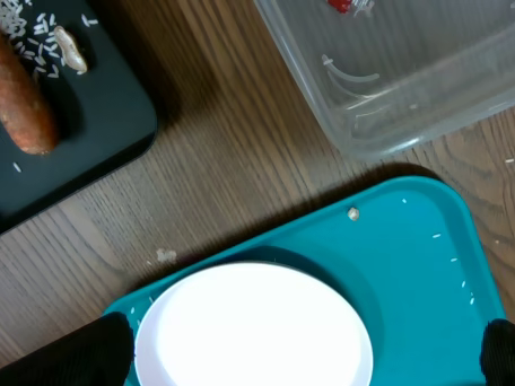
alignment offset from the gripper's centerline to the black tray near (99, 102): left 13.7 cm, then up 2.7 cm
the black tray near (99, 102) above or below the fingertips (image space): above
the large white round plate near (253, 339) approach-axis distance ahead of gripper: 14.9 cm
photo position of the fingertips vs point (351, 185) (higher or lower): lower
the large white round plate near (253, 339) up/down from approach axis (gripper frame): down 15.8 cm
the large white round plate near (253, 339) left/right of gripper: left
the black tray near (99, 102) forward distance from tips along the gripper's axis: 17.3 cm
